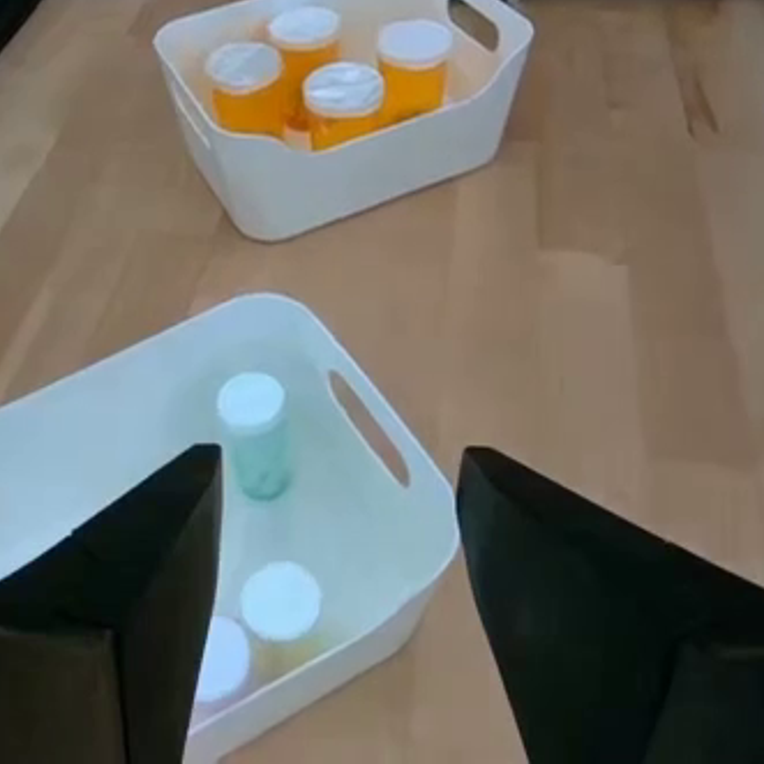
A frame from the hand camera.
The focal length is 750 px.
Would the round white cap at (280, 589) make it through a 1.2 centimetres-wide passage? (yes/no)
no
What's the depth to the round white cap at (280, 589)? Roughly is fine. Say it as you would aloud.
twenty-five centimetres
